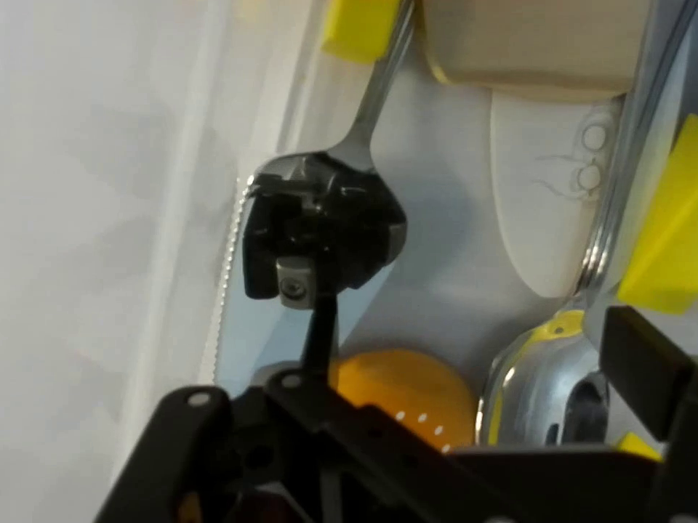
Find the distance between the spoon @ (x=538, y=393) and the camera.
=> 0.194 m
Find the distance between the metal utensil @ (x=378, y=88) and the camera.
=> 0.164 m
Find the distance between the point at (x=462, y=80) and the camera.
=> 0.156 m
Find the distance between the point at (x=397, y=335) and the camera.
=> 0.194 m
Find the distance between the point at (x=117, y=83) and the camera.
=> 0.164 m
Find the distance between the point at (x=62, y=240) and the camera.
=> 0.174 m
